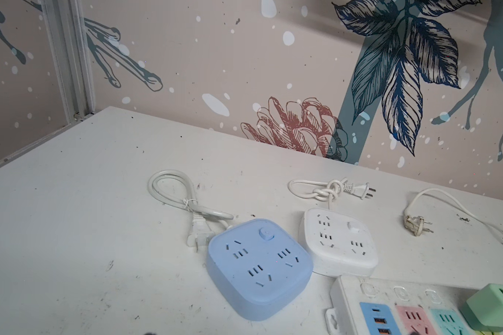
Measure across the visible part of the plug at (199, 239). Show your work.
Physical span ≈ 3.8 cm
Opposite edges: (197, 251), (205, 219)
Apparent span = √((205 - 197)² + (251 - 219)²) = 33 px
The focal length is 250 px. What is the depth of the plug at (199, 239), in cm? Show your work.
Depth = focal length · physical span / apparent span = 250 · 3.8 / 33 = 28.8 cm
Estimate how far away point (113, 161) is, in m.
0.379
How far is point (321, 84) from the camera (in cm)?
54.5
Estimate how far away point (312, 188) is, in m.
0.469
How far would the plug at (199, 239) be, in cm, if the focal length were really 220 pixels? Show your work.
Depth = focal length · physical span / apparent span = 220 · 3.8 / 33 = 25.3 cm
